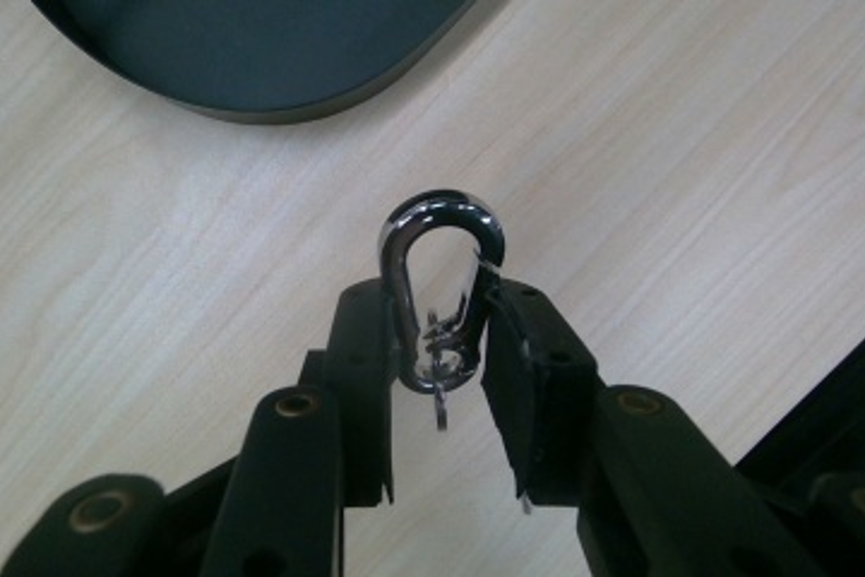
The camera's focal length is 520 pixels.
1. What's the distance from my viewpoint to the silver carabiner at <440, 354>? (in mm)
110
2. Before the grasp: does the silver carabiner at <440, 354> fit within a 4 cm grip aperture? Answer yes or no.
Yes.
